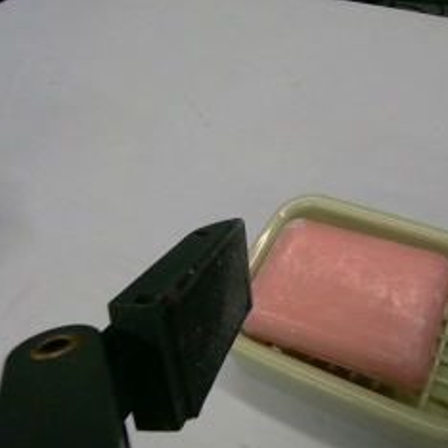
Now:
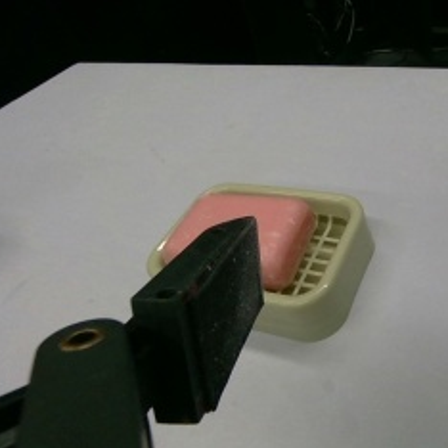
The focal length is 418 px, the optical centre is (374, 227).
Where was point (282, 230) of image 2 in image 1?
[425, 313]
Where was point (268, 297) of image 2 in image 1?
[404, 419]
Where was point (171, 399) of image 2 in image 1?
on the gripper
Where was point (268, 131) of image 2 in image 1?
[348, 100]
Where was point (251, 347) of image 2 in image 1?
out of view
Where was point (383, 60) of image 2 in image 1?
out of view
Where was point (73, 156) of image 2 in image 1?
[87, 97]
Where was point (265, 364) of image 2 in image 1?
out of view
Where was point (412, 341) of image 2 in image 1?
out of view
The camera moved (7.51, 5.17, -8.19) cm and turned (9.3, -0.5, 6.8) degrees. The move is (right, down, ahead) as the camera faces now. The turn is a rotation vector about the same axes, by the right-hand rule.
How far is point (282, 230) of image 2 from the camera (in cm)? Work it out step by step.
Same point in image 1: (425, 313)
Lens distortion: small
Without the rotation = (425, 313) rotated by (-9.3, 0.5, -6.8) degrees = (446, 379)
Parallax in x = 446 − 282 = 164 px
Pixels from centre = 446 − 374 = 72 px
Depth = (focal length × move right − pixels from centre × move ahead) ÷ parallax = (418 × 7.51 − 72 × (-8.19)) ÷ 164 = (3139.18 − (-589.68)) ÷ 164 = 3728.86 ÷ 164 = 22.7 cm
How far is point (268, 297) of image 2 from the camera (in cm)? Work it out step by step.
Same point in image 1: (404, 419)
Lens distortion: small
Without the rotation = (404, 419) rotated by (-9.3, 0.5, -6.8) degrees = (440, 503)
Parallax in y = 503 − 297 = 206 px
Pixels from centre = 503 − 227 = 276 px
Depth = (focal length × move down − pixels from centre × move ahead) ÷ parallax = (418 × 5.17 − 276 × (-8.19)) ÷ 206 = (2161.06 − (-2260.44)) ÷ 206 = 4421.5 ÷ 206 = 21.5 cm
